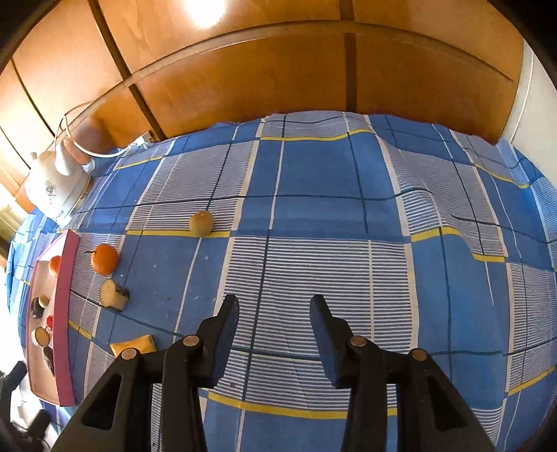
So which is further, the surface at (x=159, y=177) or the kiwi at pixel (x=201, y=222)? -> The surface at (x=159, y=177).
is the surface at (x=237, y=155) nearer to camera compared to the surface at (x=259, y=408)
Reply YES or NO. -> NO.
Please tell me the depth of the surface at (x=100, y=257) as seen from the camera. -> 7.9 in.
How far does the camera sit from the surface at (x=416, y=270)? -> 6.4 in.
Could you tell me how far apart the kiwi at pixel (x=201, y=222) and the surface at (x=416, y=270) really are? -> 8.4 in.
